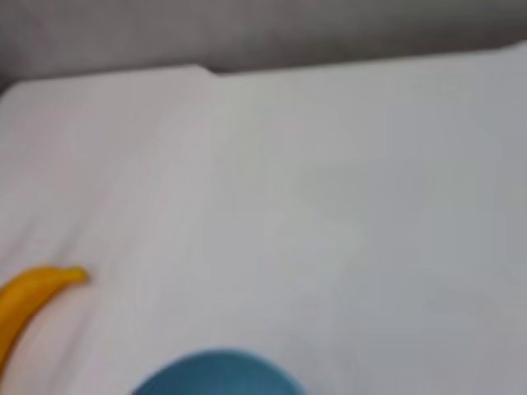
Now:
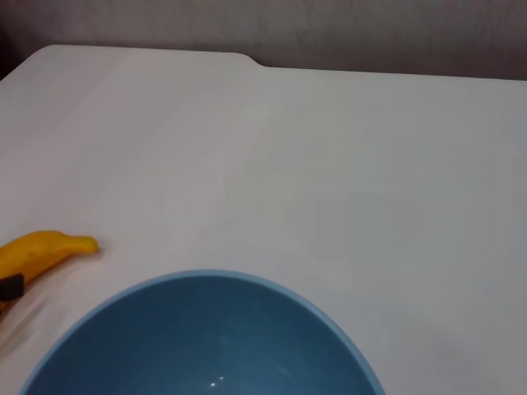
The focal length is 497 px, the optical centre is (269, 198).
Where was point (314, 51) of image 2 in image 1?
[264, 55]
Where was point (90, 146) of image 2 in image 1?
[70, 178]
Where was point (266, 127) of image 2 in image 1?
[227, 137]
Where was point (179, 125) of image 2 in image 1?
[148, 146]
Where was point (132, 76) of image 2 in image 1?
[100, 104]
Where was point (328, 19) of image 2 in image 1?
[270, 24]
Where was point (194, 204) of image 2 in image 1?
[169, 221]
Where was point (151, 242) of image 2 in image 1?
[135, 262]
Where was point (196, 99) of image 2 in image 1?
[160, 118]
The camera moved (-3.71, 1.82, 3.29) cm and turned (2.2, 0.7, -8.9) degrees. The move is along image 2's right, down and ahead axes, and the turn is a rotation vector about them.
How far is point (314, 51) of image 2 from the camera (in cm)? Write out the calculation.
Same point in image 1: (264, 55)
Lens distortion: small
Corrected for the turn = (264, 55) rotated by (-2.2, -0.7, 8.9) degrees = (279, 76)
Disparity in x = 279 - 314 = -35 px
Pixels from centre = 279 - 269 = 10 px
Depth = (focal length * move right - pixels from centre * move ahead) / disparity = (497 * (-3.71) - 10 * 3.29) / (-35) = (-1843.87 - 32.9) / (-35) = -1876.77 / (-35) = 53.6 cm
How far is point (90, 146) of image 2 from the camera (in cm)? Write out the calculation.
Same point in image 1: (70, 178)
Lens distortion: small
Corrected for the turn = (70, 178) rotated by (-2.2, -0.7, 8.9) degrees = (67, 166)
Disparity in x = 67 - 90 = -23 px
Pixels from centre = 67 - 269 = -202 px
Depth = (focal length * move right - pixels from centre * move ahead) / disparity = (497 * (-3.71) - (-202) * 3.29) / (-23) = (-1843.87 - (-664.58)) / (-23) = -1179.29 / (-23) = 51.3 cm
